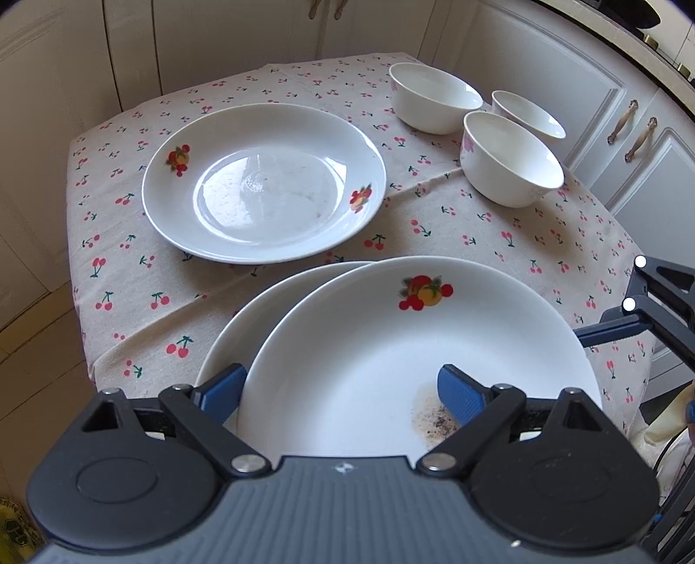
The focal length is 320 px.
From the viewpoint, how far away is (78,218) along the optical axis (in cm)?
19.8

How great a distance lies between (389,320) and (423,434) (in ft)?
0.19

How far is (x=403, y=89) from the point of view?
26.6 centimetres

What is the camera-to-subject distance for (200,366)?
0.17 meters

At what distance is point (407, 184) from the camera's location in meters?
0.26

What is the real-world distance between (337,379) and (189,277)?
0.12 m

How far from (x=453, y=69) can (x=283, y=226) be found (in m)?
0.85

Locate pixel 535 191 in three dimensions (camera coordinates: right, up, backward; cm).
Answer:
(15.9, 8.3, -22.6)

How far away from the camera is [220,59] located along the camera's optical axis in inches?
18.84

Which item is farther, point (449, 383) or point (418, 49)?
point (418, 49)

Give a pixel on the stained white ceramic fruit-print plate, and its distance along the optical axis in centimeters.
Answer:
(417, 347), 15.8 centimeters

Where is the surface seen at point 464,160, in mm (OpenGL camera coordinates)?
(108, 118, -261)

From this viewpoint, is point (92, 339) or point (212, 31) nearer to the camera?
point (92, 339)

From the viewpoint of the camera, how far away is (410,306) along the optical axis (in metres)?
0.16

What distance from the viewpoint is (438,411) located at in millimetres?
144

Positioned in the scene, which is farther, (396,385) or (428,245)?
(428,245)

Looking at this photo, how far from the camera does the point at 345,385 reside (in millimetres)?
146

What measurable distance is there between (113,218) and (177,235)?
8.8 cm
